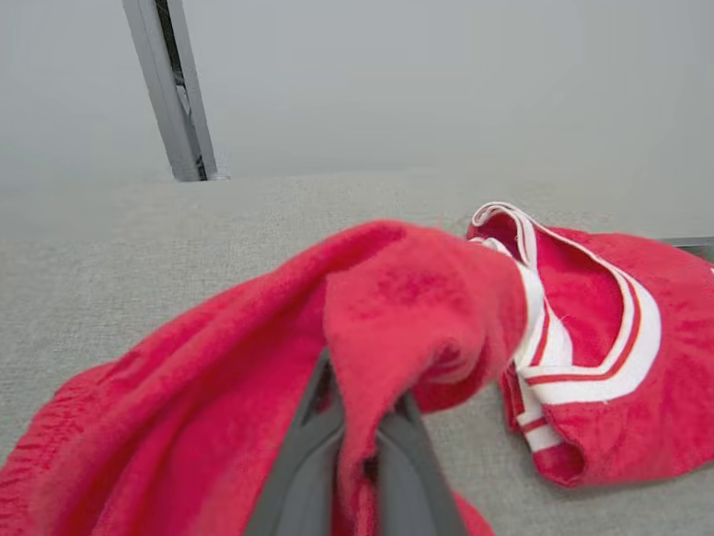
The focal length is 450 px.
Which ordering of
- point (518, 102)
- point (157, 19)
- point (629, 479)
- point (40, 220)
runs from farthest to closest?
1. point (518, 102)
2. point (157, 19)
3. point (40, 220)
4. point (629, 479)

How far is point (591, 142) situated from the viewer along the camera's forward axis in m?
0.676

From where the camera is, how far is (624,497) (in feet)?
0.551

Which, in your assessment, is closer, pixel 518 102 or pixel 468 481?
pixel 468 481

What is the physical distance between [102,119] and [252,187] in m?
0.330

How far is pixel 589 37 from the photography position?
1.896 ft

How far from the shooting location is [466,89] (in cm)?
59.8

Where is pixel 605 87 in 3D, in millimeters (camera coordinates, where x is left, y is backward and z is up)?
(-342, -625, 248)

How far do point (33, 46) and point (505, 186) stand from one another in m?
0.529

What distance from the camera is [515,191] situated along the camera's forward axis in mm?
359

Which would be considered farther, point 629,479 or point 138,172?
point 138,172

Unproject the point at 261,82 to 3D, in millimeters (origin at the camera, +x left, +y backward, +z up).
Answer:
(119, -555, 229)

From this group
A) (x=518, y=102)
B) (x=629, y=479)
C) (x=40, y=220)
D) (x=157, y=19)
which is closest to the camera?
(x=629, y=479)

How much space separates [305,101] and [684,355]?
512 mm

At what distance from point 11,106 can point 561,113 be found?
715 mm

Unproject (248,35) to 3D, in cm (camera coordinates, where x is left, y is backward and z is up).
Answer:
(12.7, -51.9, 27.0)

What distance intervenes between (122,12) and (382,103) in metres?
0.316

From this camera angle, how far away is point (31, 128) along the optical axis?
1.790ft

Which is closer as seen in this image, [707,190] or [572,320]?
[572,320]

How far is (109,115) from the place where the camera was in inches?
21.63

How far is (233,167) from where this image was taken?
2.048 ft

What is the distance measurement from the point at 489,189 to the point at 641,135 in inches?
18.72

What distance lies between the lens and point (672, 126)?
0.680m
